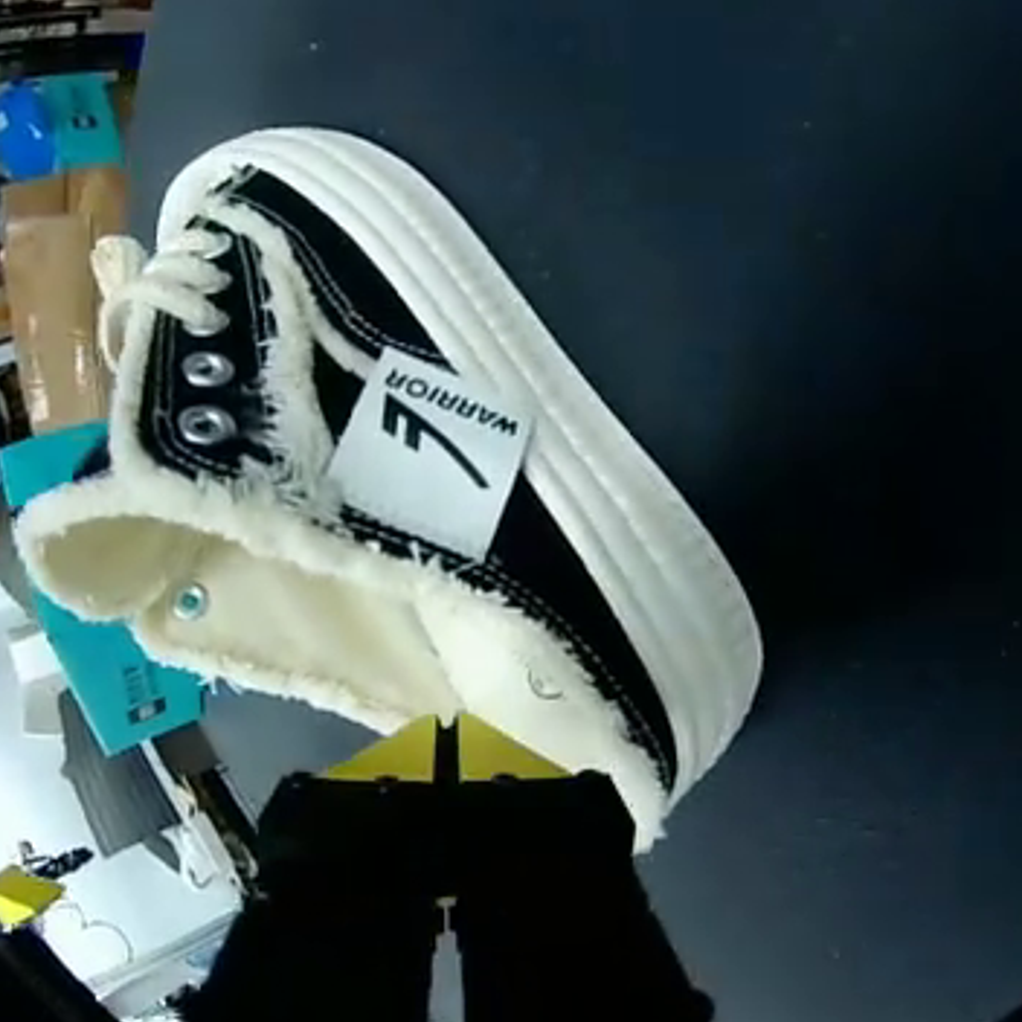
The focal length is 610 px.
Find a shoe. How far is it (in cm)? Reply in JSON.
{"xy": [399, 477], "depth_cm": 11.8}
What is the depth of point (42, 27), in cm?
163.5
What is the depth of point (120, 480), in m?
0.10
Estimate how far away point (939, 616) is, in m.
0.09
